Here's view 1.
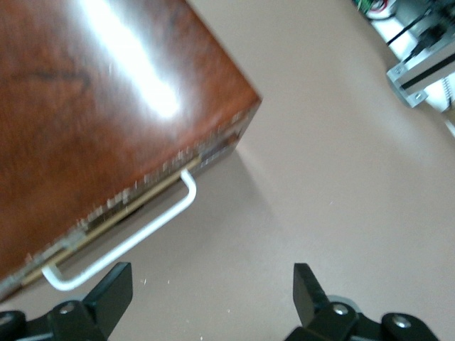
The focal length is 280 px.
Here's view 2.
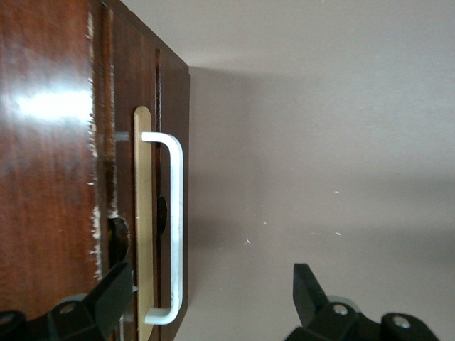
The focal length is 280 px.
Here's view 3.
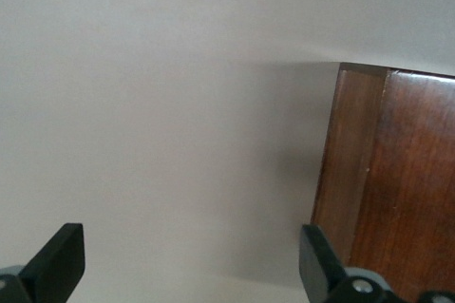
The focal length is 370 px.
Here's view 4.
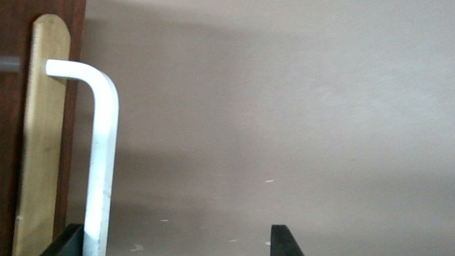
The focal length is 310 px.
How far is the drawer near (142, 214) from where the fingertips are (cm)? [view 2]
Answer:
The drawer near (142, 214) is 9.3 cm away.
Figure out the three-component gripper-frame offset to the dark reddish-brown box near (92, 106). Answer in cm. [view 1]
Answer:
That's 10.4 cm to the left, 11.2 cm up and 7.2 cm forward.
